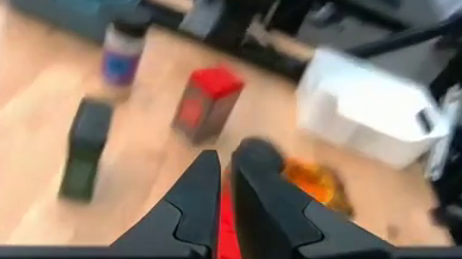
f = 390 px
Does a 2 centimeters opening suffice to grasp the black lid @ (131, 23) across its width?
No
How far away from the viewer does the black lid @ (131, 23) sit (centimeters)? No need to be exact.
43
